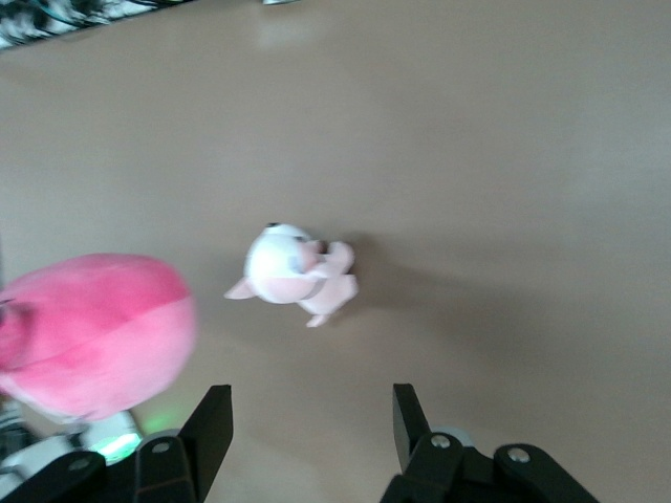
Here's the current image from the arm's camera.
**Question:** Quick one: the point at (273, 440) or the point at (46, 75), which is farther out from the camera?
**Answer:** The point at (46, 75) is farther.

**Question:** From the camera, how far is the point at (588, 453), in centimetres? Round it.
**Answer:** Maybe 53 cm.

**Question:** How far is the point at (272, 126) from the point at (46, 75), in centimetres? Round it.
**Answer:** That's roughly 79 cm.

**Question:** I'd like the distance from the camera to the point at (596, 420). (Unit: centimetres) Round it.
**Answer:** I'd estimate 52 cm.

